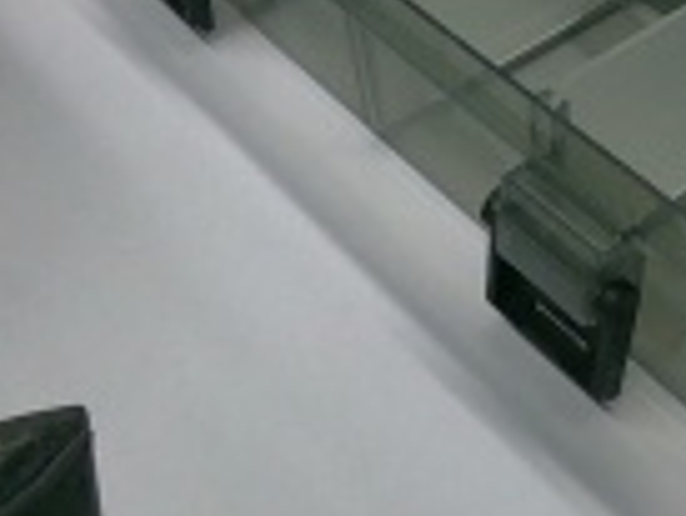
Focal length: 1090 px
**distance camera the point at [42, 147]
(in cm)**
21.8 centimetres

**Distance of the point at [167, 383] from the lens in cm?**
17.8 centimetres

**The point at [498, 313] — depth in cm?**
17.7 centimetres

